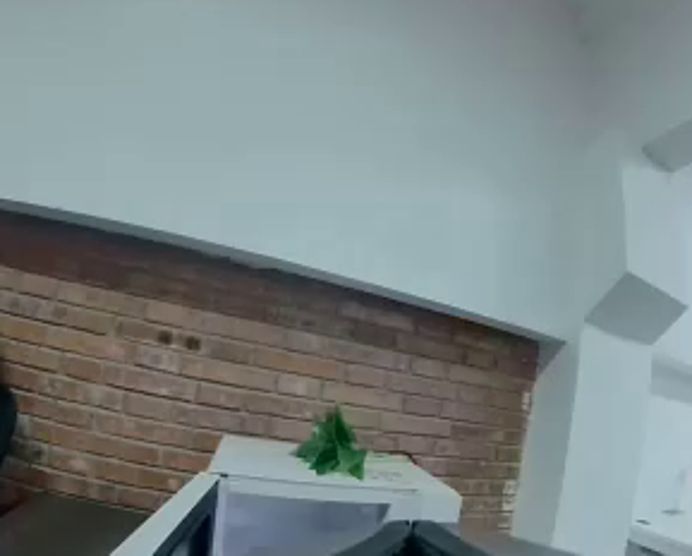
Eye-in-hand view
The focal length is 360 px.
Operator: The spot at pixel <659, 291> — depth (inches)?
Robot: About 34.7 inches.
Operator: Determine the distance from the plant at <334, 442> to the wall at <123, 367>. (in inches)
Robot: About 22.5 inches.
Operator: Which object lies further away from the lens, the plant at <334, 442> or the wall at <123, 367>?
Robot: The wall.
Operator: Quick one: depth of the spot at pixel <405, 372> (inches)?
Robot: About 38.6 inches.
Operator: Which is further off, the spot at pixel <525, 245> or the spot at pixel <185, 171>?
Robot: The spot at pixel <525, 245>.
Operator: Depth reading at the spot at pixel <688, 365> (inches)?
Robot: About 44.9 inches.
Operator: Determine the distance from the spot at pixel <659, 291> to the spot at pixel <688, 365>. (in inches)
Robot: About 26.9 inches.
